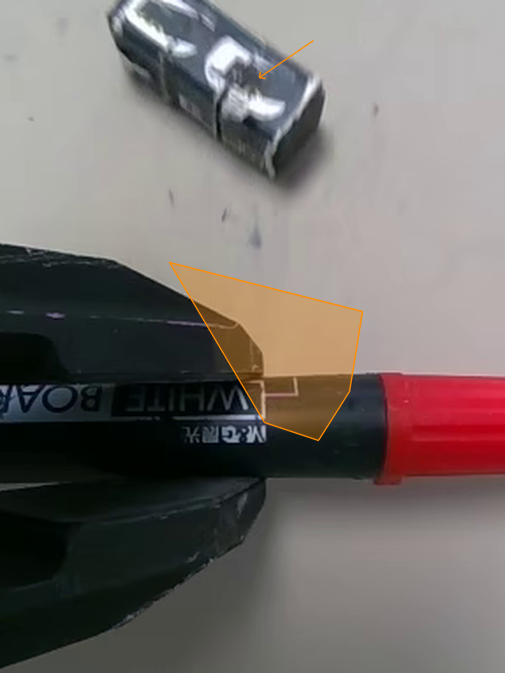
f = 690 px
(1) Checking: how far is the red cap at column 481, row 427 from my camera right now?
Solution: 114 mm
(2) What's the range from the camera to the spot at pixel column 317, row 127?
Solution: 146 mm
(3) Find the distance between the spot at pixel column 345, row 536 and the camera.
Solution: 130 mm
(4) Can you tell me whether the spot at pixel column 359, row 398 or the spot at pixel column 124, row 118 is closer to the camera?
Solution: The spot at pixel column 359, row 398
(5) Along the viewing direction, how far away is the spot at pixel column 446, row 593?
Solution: 129 mm
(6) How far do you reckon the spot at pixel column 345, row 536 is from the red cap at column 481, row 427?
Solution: 35 mm
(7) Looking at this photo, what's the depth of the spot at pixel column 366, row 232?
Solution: 142 mm
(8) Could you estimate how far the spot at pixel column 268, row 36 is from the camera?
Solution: 150 mm
